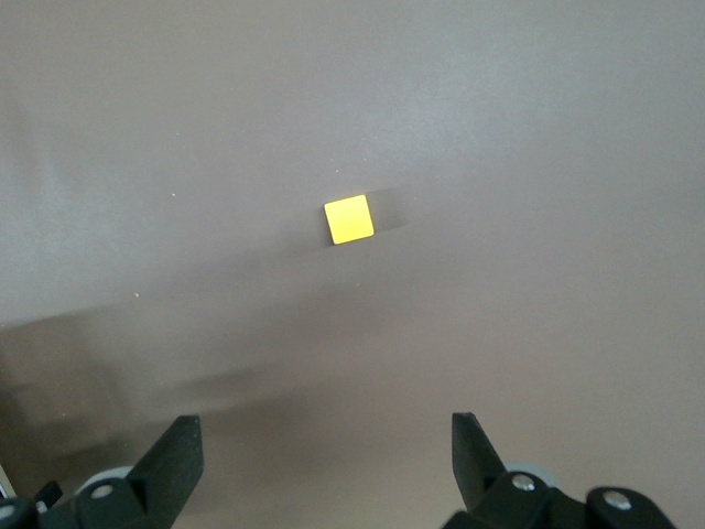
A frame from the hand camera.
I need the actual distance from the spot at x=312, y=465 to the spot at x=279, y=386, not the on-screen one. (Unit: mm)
Somewhere around 135 mm.
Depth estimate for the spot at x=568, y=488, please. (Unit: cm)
Looks like 62.0 cm.
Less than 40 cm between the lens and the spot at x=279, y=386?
No
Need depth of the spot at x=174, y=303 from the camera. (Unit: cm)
58.6 cm, roughly.
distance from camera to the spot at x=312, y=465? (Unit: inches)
About 24.8 in.
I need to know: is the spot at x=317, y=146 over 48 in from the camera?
No
